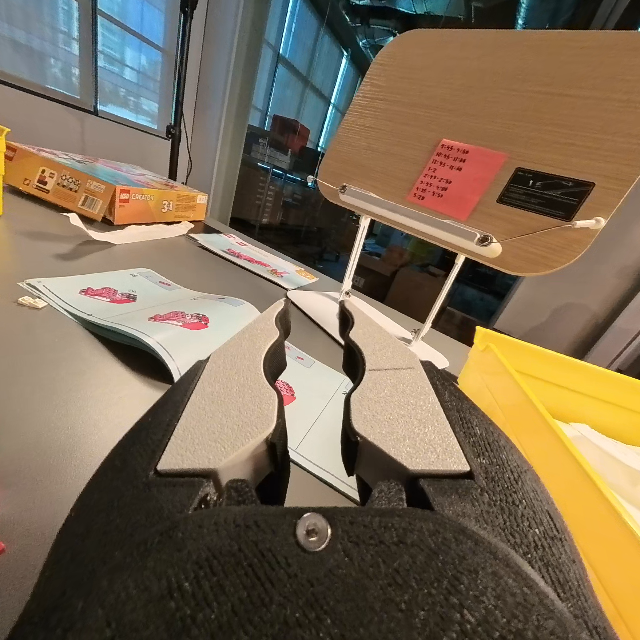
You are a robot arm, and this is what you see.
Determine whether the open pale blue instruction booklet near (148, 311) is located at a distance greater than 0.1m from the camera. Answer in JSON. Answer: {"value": true}
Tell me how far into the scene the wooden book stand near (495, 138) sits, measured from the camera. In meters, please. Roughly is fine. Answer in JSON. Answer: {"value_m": 0.33}
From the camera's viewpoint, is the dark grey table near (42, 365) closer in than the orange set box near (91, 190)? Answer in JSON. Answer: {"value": true}
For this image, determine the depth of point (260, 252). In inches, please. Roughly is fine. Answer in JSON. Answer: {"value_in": 24}
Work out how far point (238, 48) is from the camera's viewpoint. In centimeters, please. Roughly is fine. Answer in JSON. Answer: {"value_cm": 303}
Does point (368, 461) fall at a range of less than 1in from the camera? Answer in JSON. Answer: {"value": false}
